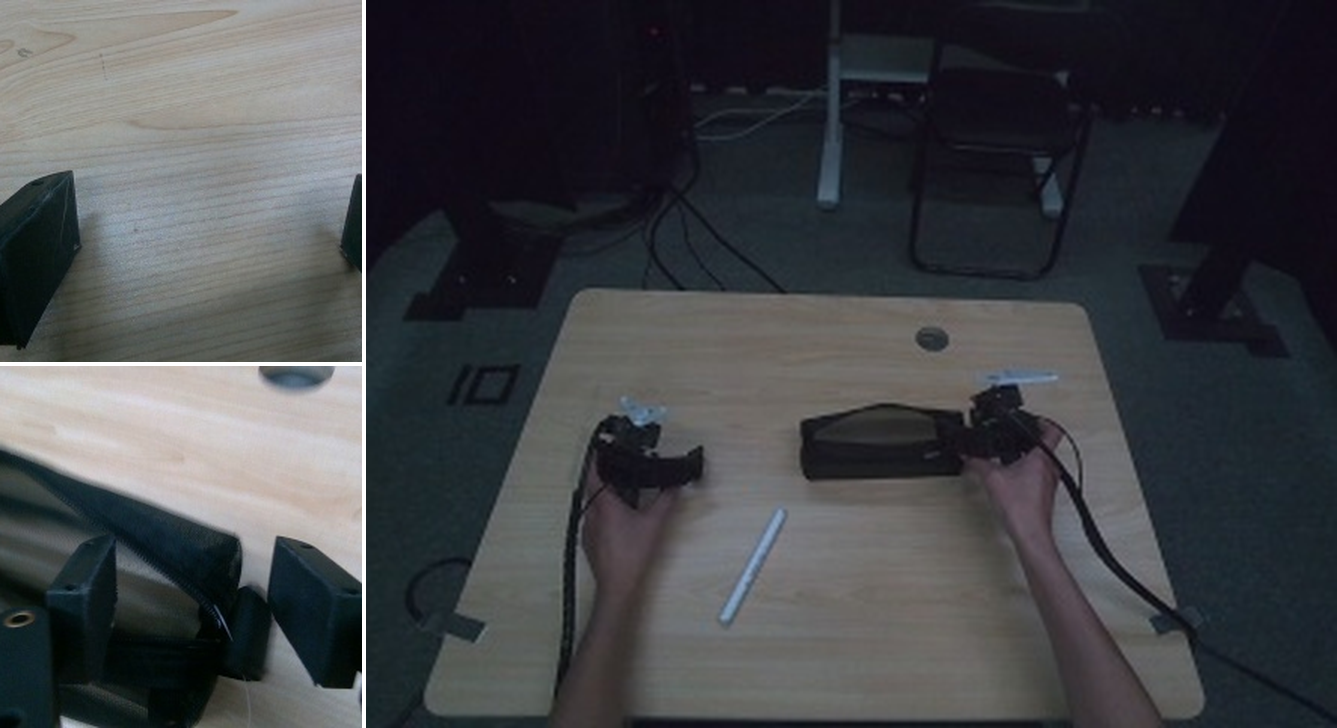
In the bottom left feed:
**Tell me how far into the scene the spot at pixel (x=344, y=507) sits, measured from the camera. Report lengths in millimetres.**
Around 178mm

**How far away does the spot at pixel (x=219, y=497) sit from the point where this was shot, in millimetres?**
Around 187mm

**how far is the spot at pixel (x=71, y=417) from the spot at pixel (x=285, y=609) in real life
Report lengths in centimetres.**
Around 20.5cm

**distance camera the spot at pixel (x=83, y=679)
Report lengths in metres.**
Around 0.074m

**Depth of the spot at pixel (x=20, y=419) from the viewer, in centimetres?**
Around 23.4cm

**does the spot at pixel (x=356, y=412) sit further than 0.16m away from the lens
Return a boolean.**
True

